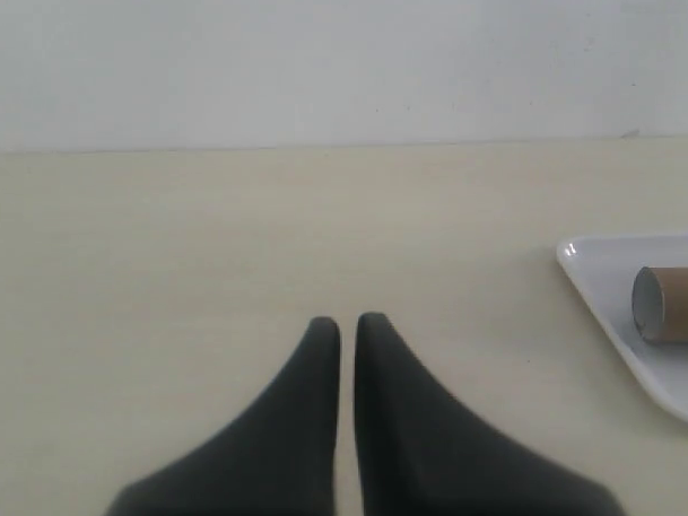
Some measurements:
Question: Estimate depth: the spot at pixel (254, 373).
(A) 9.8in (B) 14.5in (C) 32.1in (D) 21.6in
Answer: (B) 14.5in

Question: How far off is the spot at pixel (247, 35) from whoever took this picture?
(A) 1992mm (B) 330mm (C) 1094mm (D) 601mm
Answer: (D) 601mm

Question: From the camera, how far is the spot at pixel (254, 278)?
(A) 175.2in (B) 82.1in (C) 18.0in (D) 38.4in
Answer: (C) 18.0in

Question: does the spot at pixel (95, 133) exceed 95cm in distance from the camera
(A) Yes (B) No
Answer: (B) No

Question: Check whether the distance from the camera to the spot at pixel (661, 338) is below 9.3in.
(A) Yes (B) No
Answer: (B) No

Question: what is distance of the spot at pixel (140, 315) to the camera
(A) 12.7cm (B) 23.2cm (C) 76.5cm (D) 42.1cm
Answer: (D) 42.1cm

